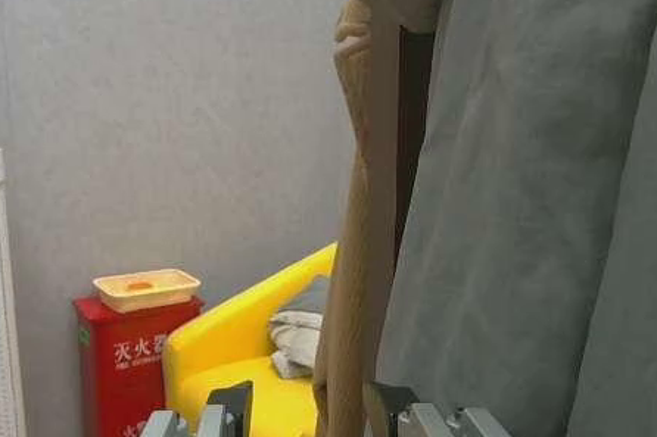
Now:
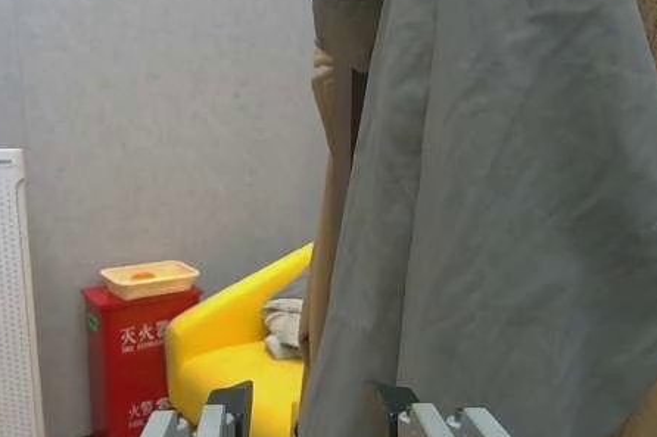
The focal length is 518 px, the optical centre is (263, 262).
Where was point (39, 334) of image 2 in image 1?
[26, 349]
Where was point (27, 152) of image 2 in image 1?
[10, 152]
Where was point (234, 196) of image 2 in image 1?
[239, 199]
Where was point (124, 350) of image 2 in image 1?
[118, 367]
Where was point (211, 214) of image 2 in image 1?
[214, 218]
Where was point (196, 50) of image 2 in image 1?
[198, 42]
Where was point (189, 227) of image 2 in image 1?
[190, 232]
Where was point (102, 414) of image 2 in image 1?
[94, 435]
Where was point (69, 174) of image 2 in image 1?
[60, 175]
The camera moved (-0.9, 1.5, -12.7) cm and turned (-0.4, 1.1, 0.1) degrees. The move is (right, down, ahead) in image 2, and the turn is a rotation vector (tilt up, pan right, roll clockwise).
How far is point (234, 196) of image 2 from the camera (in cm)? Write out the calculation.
Match in image 1: (239, 199)
Lens distortion: small
With the camera's turn undone = (239, 199) rotated by (0.4, -1.1, -0.1) degrees = (229, 195)
Parallax in x = 229 - 234 = -5 px, too small to triangulate
Depth by eye ≈ 176.9 cm
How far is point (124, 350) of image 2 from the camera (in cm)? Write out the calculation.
Match in image 1: (118, 367)
Lens distortion: small
With the camera's turn undone = (118, 367) rotated by (0.4, -1.1, -0.1) degrees = (108, 364)
Parallax in x = 108 - 124 = -16 px
Pixels from centre = 108 - 263 = -155 px
Depth = (focal length × move right - pixels from centre × move ahead) / parallax = (518 × (-0.9) - (-155) × (-12.7)) / (-16) = (-466.2 - 1968.5) / (-16) = -2434.7 / (-16) = 152.2 cm
